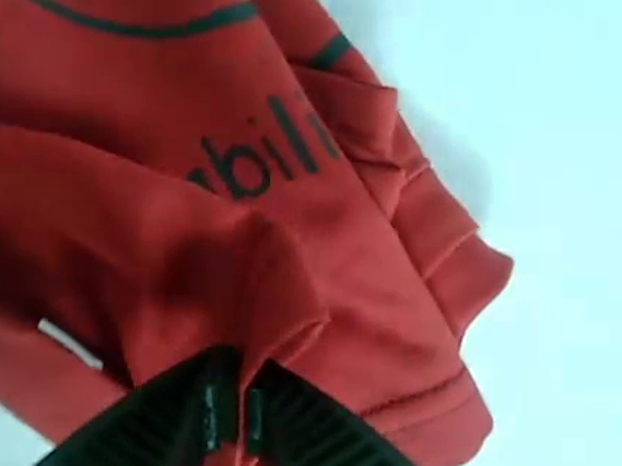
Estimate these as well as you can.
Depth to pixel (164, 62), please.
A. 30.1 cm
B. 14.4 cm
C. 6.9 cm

B.

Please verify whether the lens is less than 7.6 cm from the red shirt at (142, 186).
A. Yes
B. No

B.

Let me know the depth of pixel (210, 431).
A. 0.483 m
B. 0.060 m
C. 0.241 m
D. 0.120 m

D.

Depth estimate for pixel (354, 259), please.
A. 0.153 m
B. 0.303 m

A.

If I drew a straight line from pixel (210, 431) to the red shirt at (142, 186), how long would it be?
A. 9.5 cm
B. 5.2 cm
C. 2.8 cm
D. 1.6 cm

B.

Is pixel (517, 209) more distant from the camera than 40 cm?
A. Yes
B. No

B.

